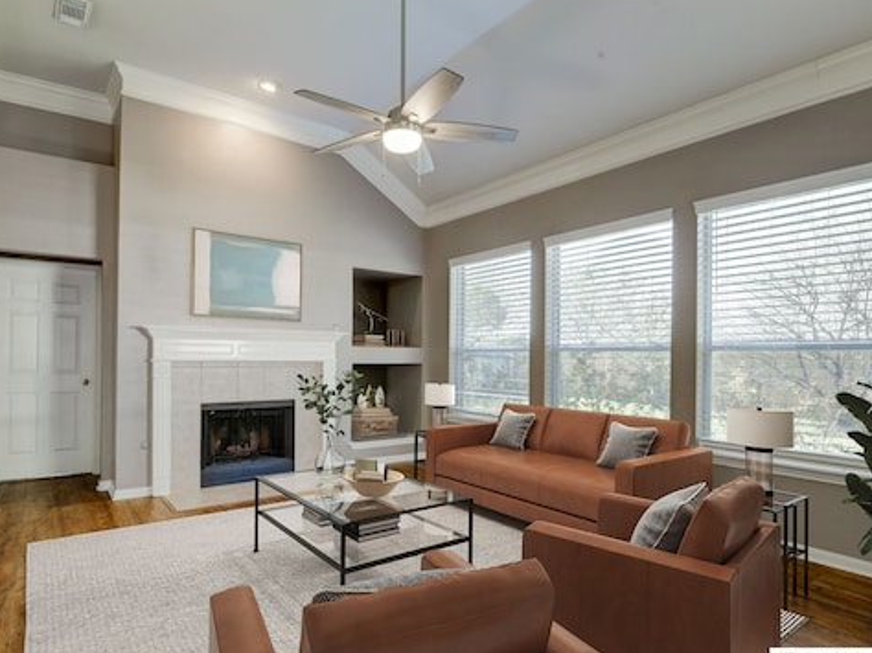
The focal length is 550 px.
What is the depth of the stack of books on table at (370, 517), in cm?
289.8
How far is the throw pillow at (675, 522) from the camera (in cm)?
198.4
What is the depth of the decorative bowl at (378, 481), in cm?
325.6
